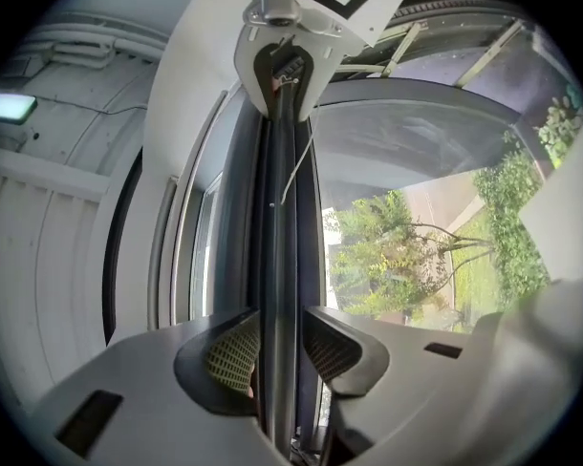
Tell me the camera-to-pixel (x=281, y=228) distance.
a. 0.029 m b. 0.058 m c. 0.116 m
c. 0.116 m
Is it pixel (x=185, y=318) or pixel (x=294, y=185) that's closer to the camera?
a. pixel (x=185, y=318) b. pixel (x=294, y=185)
b. pixel (x=294, y=185)
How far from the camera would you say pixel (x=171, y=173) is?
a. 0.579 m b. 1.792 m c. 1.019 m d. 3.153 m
a. 0.579 m
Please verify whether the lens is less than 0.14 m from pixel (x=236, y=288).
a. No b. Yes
b. Yes
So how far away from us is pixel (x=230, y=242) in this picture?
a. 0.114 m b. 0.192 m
a. 0.114 m
